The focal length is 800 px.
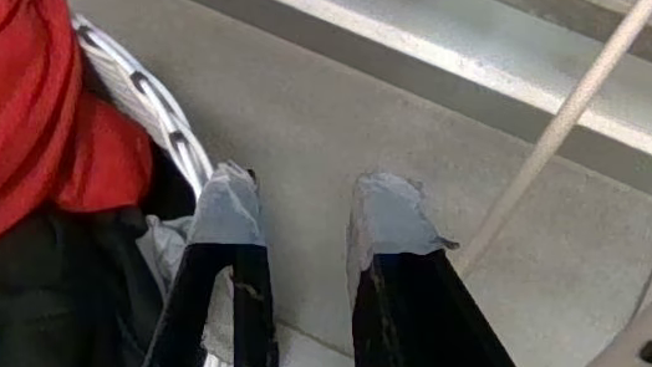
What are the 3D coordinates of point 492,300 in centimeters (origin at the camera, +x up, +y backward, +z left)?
(-10.1, -70.4, -14.1)

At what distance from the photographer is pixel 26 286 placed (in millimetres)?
385

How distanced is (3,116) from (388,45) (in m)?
0.37

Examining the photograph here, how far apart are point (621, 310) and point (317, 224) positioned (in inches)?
10.36

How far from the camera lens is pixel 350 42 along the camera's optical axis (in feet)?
2.31

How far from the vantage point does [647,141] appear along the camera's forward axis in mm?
635

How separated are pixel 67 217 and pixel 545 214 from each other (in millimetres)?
442

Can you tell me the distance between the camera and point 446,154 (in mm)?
728

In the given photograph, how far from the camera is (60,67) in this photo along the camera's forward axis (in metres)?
0.39

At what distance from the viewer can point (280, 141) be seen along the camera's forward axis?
0.74 metres

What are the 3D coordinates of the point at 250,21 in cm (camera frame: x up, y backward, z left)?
(14.8, -75.2, 7.0)

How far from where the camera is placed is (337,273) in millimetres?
713

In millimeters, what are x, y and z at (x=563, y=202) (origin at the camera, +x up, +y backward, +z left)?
(-18, -715, -202)

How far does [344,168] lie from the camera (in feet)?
2.40

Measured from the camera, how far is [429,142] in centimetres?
73.1

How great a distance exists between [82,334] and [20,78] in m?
0.12

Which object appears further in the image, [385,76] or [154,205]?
[385,76]

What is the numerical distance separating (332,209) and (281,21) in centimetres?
17.1

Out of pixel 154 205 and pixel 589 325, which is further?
pixel 589 325

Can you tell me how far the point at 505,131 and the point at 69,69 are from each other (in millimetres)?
436

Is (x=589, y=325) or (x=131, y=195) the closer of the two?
(x=131, y=195)
